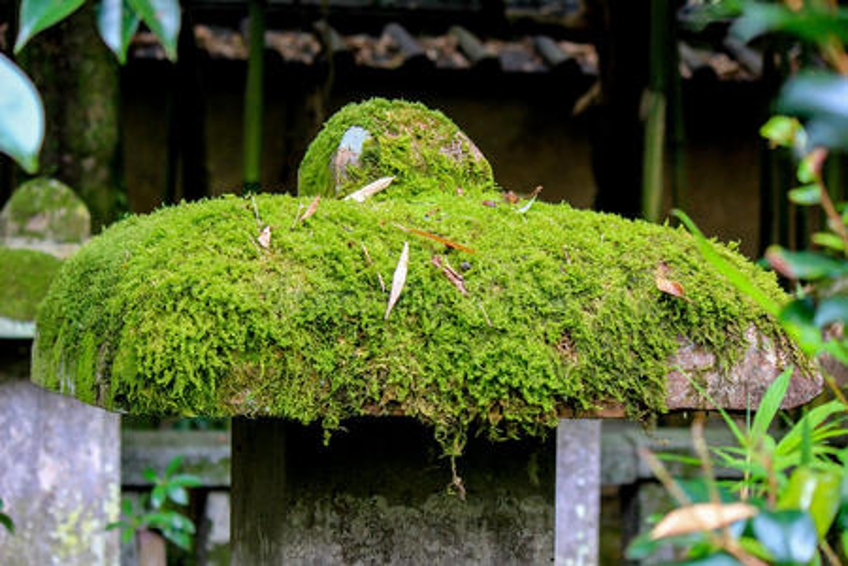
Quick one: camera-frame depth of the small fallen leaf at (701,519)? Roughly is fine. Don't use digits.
Ninety-five centimetres
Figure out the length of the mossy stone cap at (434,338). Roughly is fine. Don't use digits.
Seventy-one centimetres
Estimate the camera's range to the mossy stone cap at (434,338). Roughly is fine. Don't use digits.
One hundred thirty-three centimetres
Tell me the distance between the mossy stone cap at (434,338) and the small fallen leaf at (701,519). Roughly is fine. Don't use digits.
Forty-four centimetres
